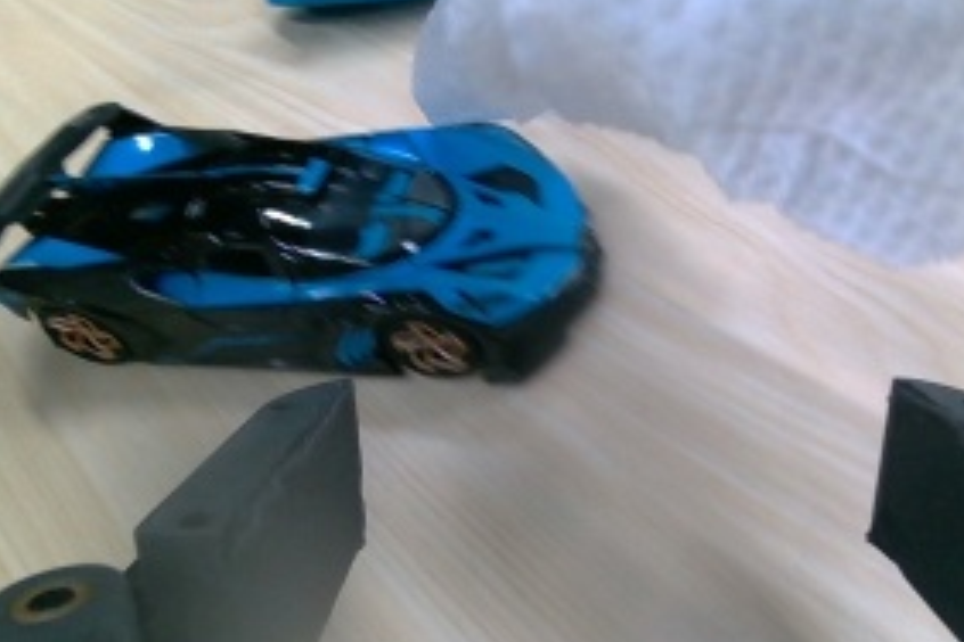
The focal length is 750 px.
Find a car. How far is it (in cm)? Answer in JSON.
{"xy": [387, 250], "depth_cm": 16.7}
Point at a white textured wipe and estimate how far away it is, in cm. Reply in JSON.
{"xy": [760, 46], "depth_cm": 10.7}
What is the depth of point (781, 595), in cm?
13.1
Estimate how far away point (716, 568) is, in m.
0.136
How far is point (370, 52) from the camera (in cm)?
27.6
